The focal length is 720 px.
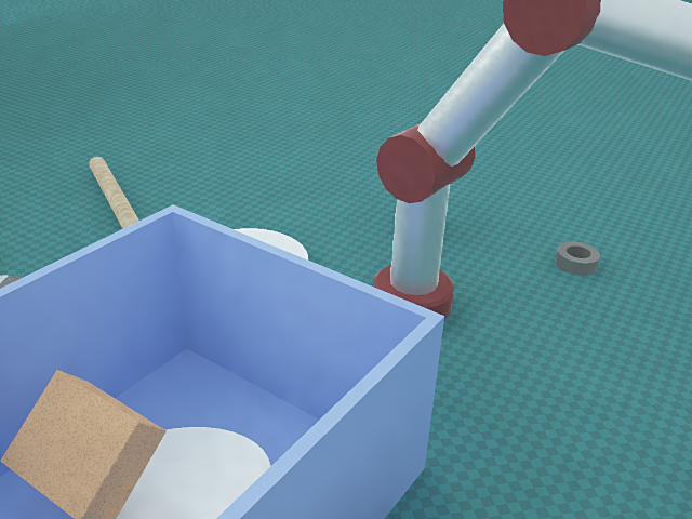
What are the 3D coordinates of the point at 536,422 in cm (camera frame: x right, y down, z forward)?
(18.7, 15.9, 70.2)

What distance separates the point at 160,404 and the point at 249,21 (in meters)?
1.54

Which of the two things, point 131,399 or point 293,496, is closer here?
point 293,496

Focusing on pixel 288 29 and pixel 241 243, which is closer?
pixel 241 243

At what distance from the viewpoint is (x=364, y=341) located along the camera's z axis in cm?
60.7

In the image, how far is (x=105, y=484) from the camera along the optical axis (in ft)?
1.66

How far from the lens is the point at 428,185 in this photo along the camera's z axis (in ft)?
2.37

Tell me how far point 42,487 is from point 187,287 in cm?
25.5

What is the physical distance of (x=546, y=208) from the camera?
109.4 centimetres

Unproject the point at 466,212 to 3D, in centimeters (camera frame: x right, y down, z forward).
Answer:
(18.0, -7.0, 107.3)

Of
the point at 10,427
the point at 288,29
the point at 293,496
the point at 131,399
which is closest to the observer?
the point at 293,496

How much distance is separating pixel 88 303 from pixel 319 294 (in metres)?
0.21

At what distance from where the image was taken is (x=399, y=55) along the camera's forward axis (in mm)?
1768

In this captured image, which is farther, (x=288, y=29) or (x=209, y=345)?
(x=288, y=29)

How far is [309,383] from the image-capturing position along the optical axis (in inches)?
26.61

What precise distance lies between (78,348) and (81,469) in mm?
158

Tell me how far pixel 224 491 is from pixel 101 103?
41.18 inches

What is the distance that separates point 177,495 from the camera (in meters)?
0.57

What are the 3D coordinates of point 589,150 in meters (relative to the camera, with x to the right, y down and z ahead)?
(0.440, -0.196, 1.292)

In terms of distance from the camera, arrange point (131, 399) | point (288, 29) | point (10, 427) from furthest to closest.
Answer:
point (288, 29)
point (131, 399)
point (10, 427)

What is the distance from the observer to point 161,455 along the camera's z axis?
620mm

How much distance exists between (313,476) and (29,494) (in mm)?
295

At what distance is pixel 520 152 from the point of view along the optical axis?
127.3cm
